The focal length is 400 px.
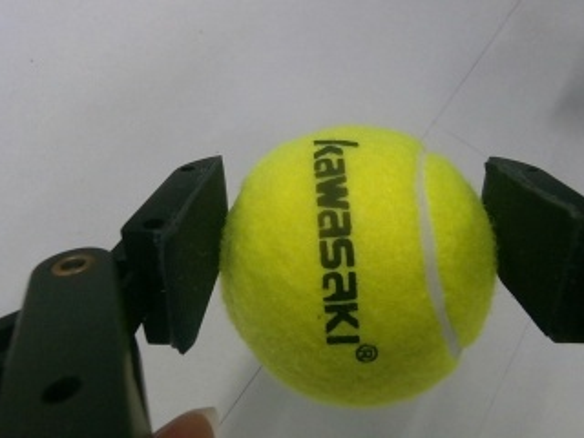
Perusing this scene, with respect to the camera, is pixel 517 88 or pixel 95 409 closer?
pixel 95 409

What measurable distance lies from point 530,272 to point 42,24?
26.1cm

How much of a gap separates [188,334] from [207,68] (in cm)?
17.4

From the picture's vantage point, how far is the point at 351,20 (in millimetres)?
241

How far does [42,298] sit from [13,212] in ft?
0.476

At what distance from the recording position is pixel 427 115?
0.717 feet

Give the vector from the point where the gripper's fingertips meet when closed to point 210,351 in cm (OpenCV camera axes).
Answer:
(-4.8, 6.0, 6.2)

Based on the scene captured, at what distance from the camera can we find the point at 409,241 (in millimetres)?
63

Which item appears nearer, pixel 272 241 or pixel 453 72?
pixel 272 241

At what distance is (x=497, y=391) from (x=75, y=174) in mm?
217

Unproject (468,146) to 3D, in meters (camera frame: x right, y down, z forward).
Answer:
(0.099, -0.040, 0.213)

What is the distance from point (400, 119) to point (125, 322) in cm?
19.0

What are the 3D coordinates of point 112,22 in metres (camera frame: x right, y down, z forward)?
(-0.099, -0.109, 0.228)

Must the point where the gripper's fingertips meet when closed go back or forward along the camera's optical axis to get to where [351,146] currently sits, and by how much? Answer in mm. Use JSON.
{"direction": "back", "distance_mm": 35}

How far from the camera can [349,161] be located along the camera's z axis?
2.72 inches

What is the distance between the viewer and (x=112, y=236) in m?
0.184

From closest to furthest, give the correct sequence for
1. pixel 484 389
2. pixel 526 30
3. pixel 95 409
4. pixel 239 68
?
pixel 95 409 < pixel 484 389 < pixel 239 68 < pixel 526 30

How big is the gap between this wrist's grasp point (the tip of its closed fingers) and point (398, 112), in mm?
133

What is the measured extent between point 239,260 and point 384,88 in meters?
0.182

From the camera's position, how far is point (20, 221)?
0.185m

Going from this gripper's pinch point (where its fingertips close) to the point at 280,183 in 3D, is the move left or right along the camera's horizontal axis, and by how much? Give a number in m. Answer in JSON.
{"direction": "left", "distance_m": 0.017}

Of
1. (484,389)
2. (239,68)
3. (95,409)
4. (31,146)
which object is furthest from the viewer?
(239,68)

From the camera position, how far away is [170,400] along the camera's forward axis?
161 mm

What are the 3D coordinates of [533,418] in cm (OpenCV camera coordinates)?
(10.6, 8.8, 16.4)

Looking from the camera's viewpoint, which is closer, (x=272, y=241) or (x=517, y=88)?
(x=272, y=241)

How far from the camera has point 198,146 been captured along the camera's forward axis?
7.99 inches

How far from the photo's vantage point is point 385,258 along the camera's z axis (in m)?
0.062
